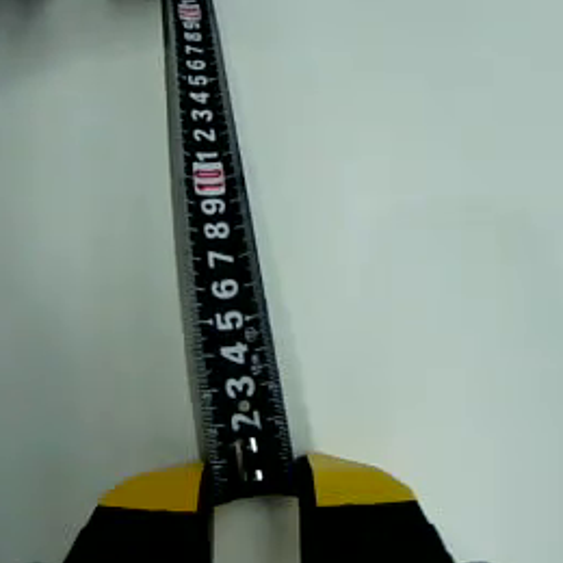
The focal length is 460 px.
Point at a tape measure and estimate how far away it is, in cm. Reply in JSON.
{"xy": [245, 440], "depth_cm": 11.2}
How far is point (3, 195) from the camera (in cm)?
17.4
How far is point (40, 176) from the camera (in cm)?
17.6
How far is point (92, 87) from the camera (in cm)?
19.5
